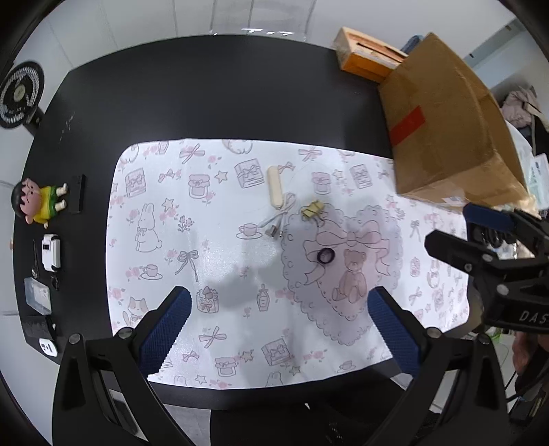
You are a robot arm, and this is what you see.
Now find how far pixel x=328, y=250 is from the patterned mat at x=165, y=247. [centimetres] Reply in plain English. -> I'd say 24 centimetres.
How far into the scene is the patterned mat at x=165, y=247, counting from the camera? [centimetres] Reply in plain English. -> 27 centimetres or so.
70 centimetres — is pixel x=328, y=250 closer than that to the camera? Yes or no? -> yes
Estimate the real-world distance between pixel x=253, y=152 and pixel x=129, y=145. [centimetres] Reply in plain English. -> Roughly 22 centimetres in a straight line.
From where this photo was taken, how far away is pixel x=253, y=152? [centimetres] Reply in plain English. -> Close to 31 centimetres.
Which is farther out, pixel x=353, y=122 or pixel x=129, y=145? Reply in plain English. -> Pixel x=353, y=122.
From where this photo was taken, how far away is pixel x=240, y=157? [centimetres] Reply in plain English. -> Close to 30 centimetres.
What depth does the camera see pixel x=256, y=58 at? [centimetres] Reply in plain English. -> The camera is 34 centimetres from pixel x=256, y=58.
